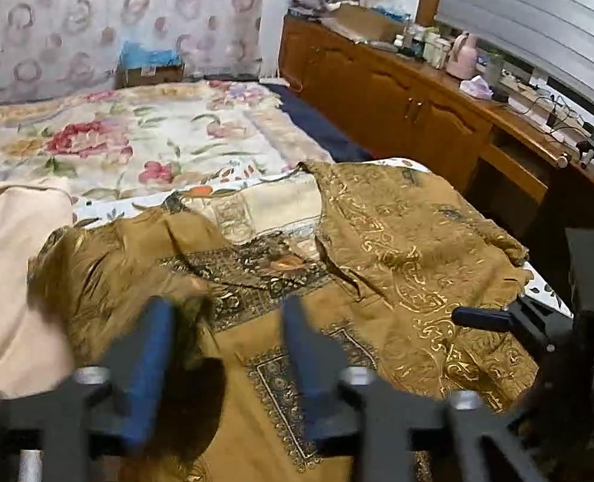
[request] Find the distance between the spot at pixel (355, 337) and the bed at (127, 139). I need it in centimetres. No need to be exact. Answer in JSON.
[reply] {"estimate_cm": 92}
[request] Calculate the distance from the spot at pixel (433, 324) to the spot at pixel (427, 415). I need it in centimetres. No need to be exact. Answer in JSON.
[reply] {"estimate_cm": 28}
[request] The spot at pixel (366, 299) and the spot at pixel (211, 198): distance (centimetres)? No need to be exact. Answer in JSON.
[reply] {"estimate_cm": 19}
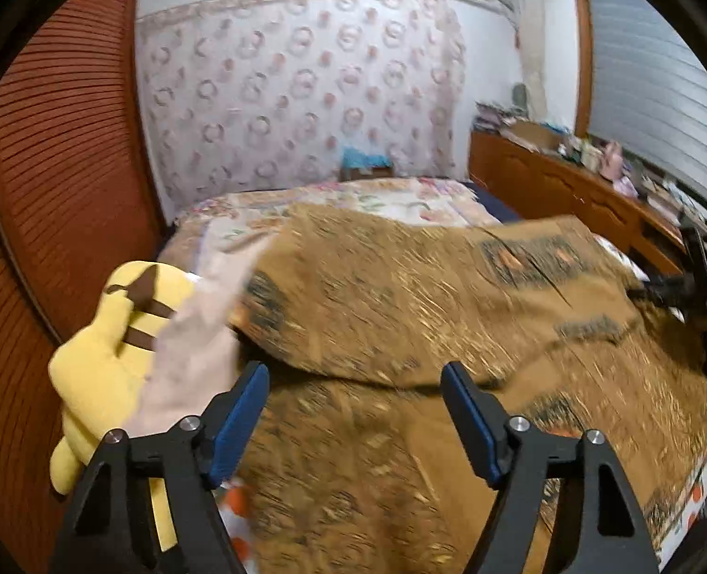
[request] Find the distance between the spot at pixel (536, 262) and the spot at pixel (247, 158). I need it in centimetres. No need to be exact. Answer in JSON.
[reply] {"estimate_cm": 188}
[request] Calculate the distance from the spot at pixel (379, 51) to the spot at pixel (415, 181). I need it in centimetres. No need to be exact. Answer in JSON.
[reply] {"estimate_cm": 106}
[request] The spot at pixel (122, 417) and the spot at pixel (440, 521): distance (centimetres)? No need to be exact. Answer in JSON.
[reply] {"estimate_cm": 34}
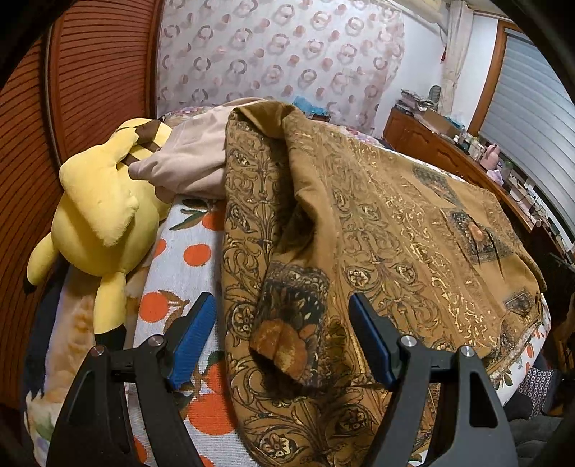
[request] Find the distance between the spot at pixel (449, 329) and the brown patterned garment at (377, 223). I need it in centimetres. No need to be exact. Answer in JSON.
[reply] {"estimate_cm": 11}
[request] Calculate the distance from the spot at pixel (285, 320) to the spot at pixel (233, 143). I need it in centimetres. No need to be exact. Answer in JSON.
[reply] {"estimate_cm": 16}
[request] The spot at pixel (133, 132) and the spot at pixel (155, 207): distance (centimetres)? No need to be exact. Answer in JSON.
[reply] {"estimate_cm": 16}
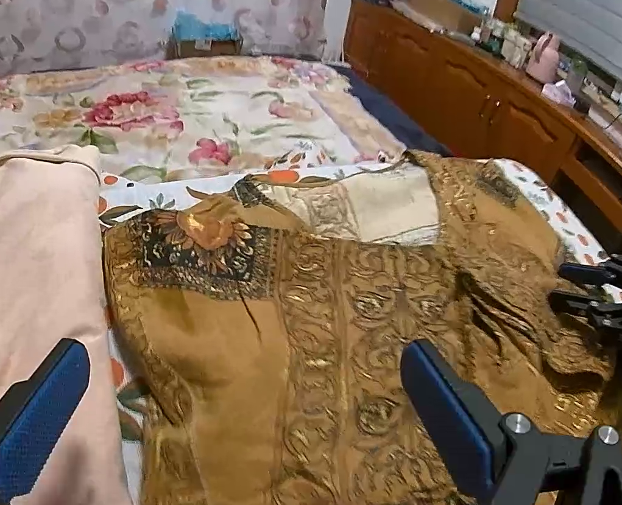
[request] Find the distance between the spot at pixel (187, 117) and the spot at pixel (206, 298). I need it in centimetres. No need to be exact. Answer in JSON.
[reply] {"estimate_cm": 80}
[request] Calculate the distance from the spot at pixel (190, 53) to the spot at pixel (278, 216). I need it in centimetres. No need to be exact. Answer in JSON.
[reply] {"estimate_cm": 161}
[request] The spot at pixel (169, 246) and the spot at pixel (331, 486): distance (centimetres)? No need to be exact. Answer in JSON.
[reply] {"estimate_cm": 15}
